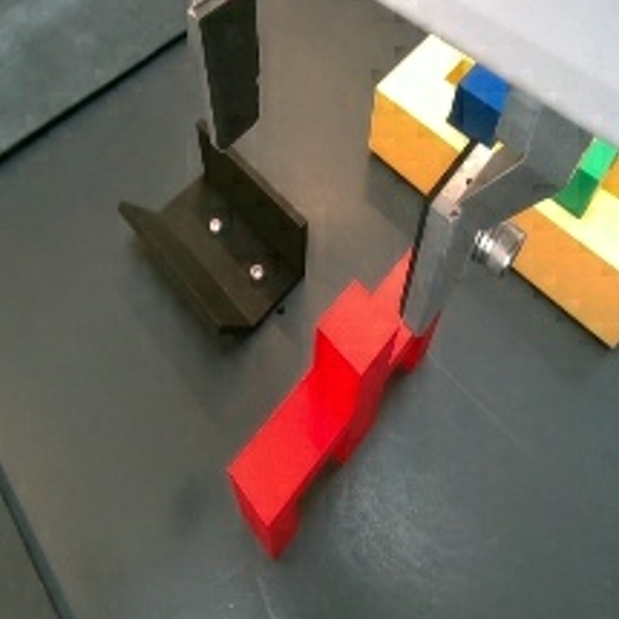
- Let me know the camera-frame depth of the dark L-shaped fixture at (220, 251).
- 36.0cm.
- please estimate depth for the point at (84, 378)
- 31.8cm.
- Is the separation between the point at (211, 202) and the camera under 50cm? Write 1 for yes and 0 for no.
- 1
